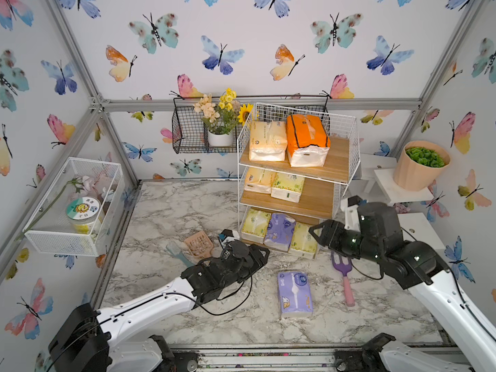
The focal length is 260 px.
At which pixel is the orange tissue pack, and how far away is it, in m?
(307, 142), 0.656 m
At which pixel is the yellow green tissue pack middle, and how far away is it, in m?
(284, 186), 0.800 m
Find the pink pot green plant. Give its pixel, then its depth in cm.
(420, 164), 78.8 cm
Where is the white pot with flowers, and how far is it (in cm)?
(224, 113), 86.7 cm
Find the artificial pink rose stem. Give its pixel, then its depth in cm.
(84, 184), 76.5 cm
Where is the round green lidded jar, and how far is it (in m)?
(82, 212), 0.658 m
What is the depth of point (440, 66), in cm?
84.0
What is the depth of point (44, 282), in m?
0.72
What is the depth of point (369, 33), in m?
0.80
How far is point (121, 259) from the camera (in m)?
0.98
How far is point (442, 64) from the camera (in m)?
0.84
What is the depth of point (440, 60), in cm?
84.3
